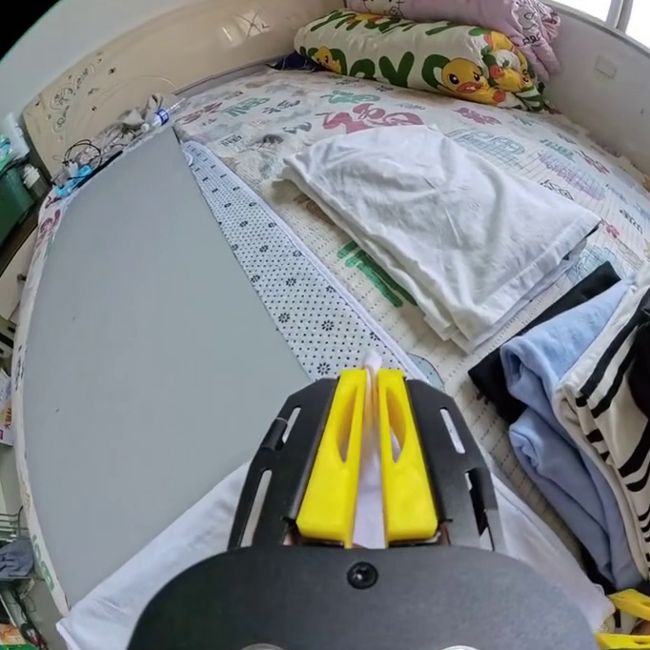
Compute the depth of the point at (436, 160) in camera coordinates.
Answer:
37.0 centimetres
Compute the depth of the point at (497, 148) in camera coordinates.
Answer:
48.1 centimetres
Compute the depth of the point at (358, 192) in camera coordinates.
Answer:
36.1 centimetres
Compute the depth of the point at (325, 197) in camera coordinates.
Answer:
37.3 centimetres
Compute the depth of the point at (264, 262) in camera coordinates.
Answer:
34.2 centimetres
